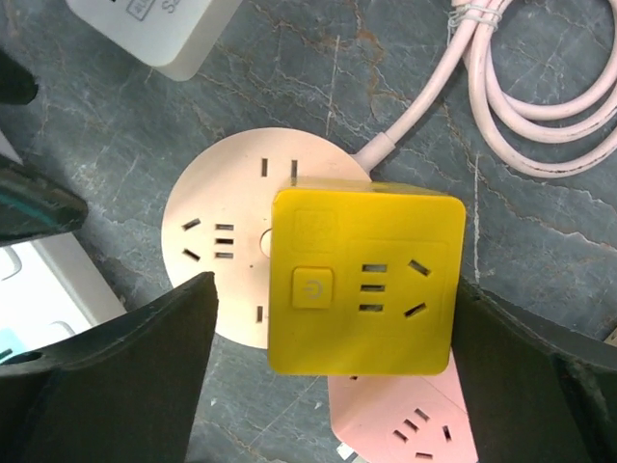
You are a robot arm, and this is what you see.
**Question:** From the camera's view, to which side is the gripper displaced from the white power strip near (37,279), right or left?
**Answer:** right

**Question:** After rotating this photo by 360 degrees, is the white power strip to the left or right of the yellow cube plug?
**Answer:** left

